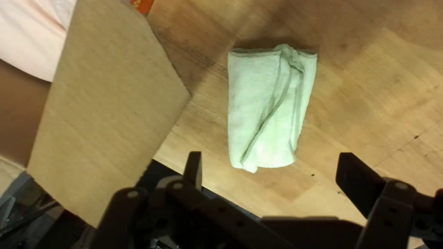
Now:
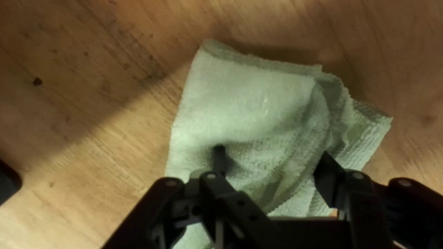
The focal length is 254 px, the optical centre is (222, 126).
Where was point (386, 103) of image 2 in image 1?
[319, 45]
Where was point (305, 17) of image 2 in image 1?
[266, 19]
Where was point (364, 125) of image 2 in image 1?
[306, 61]
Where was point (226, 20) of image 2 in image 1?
[233, 32]
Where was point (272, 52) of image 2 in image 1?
[257, 39]
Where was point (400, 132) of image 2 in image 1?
[332, 57]
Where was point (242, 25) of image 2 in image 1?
[240, 31]
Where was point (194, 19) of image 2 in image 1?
[220, 36]
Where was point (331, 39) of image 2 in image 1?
[281, 25]
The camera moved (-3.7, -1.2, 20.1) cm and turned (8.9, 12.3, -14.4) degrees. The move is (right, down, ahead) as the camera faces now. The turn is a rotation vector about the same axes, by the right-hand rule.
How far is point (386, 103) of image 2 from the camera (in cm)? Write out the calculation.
Match in image 1: (319, 45)
Lens distortion: small
With the camera's turn undone = (319, 45) rotated by (-8.9, -12.3, 14.4) degrees = (270, 108)
Parallax in x = 270 - 386 = -116 px
Pixels from centre = 270 - 222 = 48 px
Depth = (focal length · move right - pixels from centre · move ahead) / parallax = (254 · (-3.7) - 48 · 20.1) / (-116) = (-939.8 - 964.8) / (-116) = -1904.6 / (-116) = 16.4 cm
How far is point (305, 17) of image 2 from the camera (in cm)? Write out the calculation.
Match in image 1: (266, 19)
Lens distortion: small
With the camera's turn undone = (266, 19) rotated by (-8.9, -12.3, 14.4) degrees = (229, 71)
Parallax in x = 229 - 305 = -76 px
Pixels from centre = 229 - 222 = 7 px
Depth = (focal length · move right - pixels from centre · move ahead) / parallax = (254 · (-3.7) - 7 · 20.1) / (-76) = (-939.8 - 140.7) / (-76) = -1080.5 / (-76) = 14.2 cm
